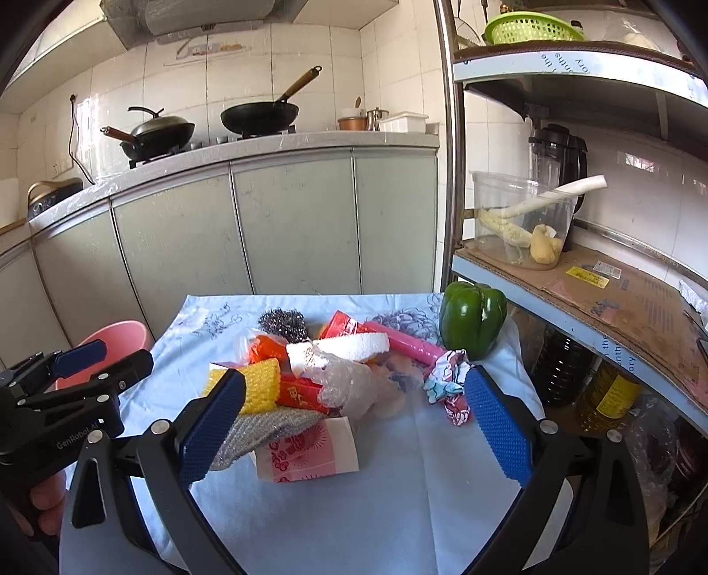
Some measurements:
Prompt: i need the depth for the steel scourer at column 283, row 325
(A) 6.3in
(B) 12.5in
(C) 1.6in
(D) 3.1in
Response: B

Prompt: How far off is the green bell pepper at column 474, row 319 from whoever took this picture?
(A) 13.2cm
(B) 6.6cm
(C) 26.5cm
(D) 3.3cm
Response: C

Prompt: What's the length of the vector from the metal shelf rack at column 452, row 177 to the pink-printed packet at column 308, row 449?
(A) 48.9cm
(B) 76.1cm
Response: A

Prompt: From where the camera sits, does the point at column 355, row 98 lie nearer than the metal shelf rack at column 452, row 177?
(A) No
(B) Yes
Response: A

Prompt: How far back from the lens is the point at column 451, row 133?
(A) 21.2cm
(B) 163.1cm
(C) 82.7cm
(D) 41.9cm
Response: D

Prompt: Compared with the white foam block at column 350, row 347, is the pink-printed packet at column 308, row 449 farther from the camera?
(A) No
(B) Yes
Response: A

